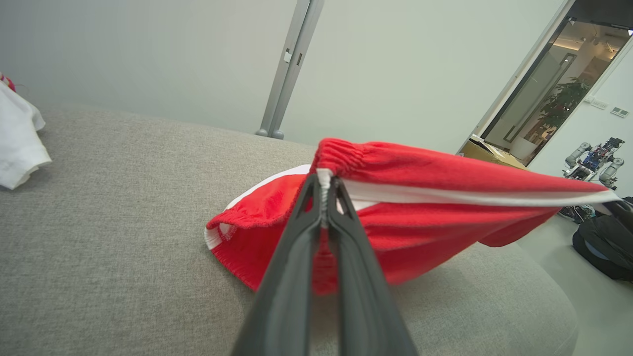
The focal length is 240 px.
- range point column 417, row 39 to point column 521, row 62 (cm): 59
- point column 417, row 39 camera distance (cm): 79
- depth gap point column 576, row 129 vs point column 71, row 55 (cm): 250
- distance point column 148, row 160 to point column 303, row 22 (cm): 56
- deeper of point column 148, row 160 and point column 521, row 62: point column 521, row 62
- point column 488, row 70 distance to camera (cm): 98
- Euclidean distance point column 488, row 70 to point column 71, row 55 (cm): 135
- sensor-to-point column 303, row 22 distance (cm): 64
